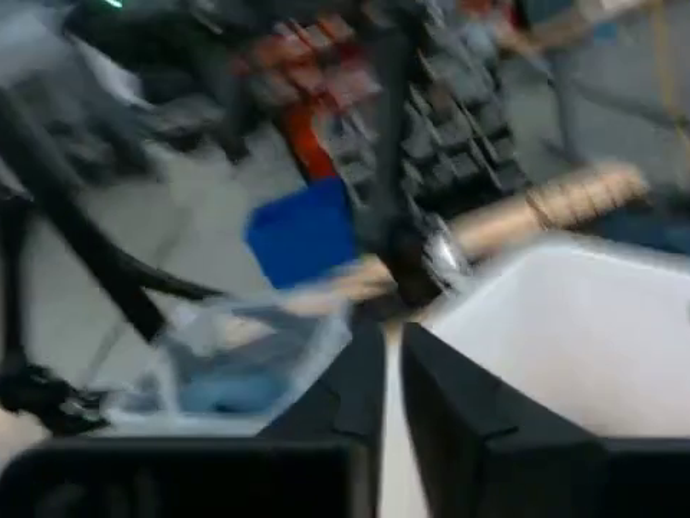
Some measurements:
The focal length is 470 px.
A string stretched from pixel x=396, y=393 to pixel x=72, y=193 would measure 48 centimetres.
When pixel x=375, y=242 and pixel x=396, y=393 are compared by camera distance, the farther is pixel x=375, y=242.
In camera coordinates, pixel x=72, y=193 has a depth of 57 centimetres.
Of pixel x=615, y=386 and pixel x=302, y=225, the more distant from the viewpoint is pixel x=302, y=225.
